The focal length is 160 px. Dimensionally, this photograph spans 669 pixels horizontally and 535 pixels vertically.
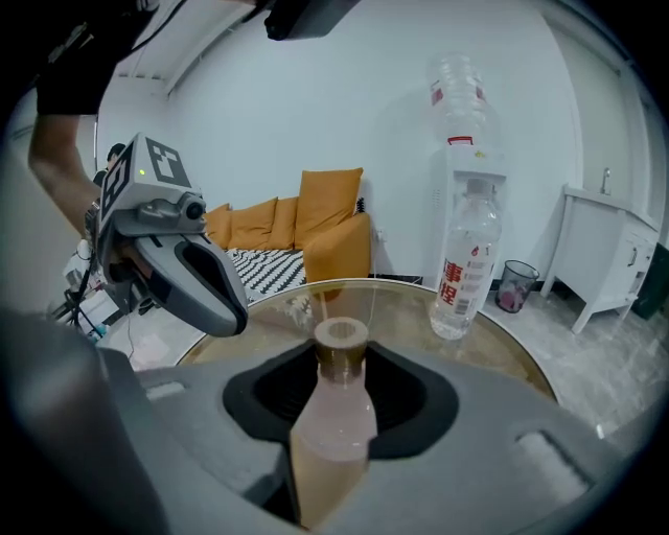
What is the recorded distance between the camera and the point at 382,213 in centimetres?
99.7

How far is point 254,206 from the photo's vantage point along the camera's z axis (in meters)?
1.142

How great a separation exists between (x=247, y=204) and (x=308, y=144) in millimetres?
802

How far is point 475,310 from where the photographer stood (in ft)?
0.589

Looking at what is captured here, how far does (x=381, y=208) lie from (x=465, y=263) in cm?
91.6

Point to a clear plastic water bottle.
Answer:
[464, 261]

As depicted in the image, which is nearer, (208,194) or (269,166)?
(269,166)

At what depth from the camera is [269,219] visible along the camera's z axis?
1058 millimetres

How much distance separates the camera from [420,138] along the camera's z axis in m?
0.717

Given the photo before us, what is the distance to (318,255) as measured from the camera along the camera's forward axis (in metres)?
0.433

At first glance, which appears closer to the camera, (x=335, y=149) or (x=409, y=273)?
(x=335, y=149)

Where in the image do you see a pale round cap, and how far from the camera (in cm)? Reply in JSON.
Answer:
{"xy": [342, 332], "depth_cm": 9.9}

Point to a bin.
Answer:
(513, 284)

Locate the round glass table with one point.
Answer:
(503, 351)

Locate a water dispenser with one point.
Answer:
[460,106]

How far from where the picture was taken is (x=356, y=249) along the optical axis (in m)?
0.697

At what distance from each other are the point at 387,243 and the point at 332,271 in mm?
726

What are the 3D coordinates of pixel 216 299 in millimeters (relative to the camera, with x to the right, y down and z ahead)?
(-95, 28, 107)

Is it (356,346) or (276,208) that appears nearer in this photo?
(356,346)

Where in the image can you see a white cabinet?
[612, 251]

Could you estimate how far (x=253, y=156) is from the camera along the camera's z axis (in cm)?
109.8

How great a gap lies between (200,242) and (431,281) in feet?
3.182

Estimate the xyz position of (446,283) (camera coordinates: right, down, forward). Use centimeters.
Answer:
(15.2, 2.6, 19.0)
